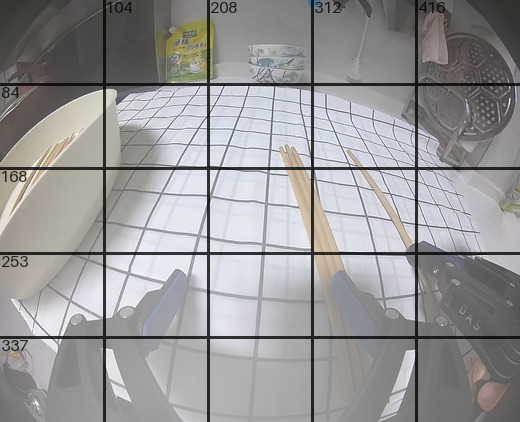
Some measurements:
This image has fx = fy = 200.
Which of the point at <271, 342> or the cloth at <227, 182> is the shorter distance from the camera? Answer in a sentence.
Comparing the point at <271, 342> and the cloth at <227, 182>, the smaller distance from the camera belongs to the point at <271, 342>.
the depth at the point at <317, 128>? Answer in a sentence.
The camera's distance to the point at <317, 128> comes out to 0.257m.
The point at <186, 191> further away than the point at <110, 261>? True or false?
true
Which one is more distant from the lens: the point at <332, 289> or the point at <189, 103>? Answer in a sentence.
As for the point at <332, 289> and the point at <189, 103>, the farther away is the point at <189, 103>.
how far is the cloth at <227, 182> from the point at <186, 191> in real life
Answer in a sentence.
The actual distance between the point at <186, 191> and the cloth at <227, 182> is close to 0.037m.
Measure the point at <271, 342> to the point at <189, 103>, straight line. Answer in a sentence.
distance from the point at <271, 342> to the point at <189, 103> is roughly 0.342m
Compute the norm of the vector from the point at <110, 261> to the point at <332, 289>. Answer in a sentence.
The vector from the point at <110, 261> to the point at <332, 289> has a length of 0.163m.
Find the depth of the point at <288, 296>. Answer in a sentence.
As far as I can tell, the point at <288, 296> is 0.119m from the camera.
